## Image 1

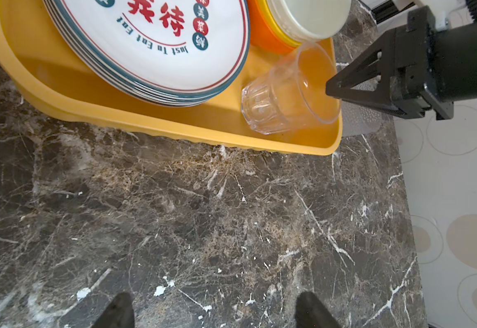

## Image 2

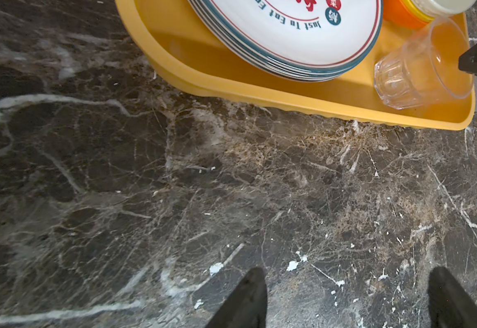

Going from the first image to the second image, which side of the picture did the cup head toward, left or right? right
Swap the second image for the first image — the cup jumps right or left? left
